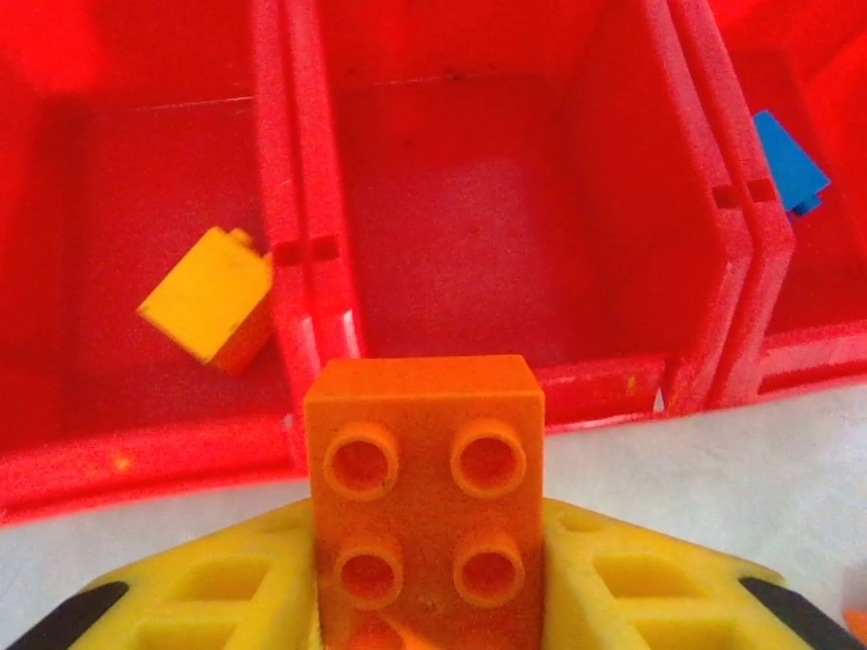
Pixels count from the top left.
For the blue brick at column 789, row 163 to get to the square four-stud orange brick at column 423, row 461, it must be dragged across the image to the left.
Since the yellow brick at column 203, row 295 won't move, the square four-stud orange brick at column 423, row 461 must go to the left in the image to meet it.
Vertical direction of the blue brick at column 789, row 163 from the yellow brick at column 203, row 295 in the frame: up
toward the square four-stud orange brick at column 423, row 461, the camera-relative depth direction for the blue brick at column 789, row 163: closer
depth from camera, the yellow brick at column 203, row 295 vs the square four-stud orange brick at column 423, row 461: farther
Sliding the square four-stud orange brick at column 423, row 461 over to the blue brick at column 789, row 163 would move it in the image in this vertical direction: up.
